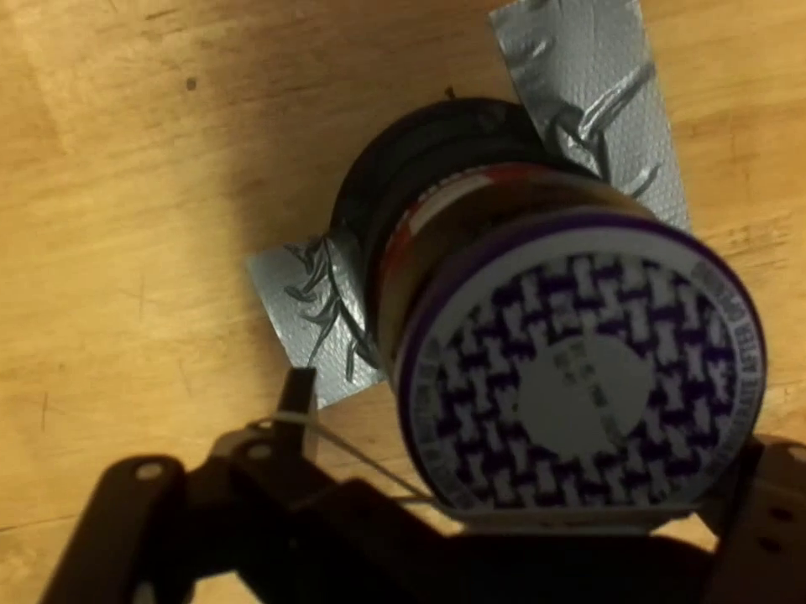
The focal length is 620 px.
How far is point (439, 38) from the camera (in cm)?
21.0
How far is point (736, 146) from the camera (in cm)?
22.2
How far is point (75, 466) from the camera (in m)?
0.267
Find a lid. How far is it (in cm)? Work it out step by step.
Position in the image: (582, 363)
Endpoints: (395, 362), (765, 354)
Size in pixels = √((765 − 395)² + (362 − 354)²) = 370 px
Actual size ≈ 6.2 cm
Depth = focal length × actual size ÷ size in pixels = 620 × 6.2 ÷ 370 = 10.4 cm
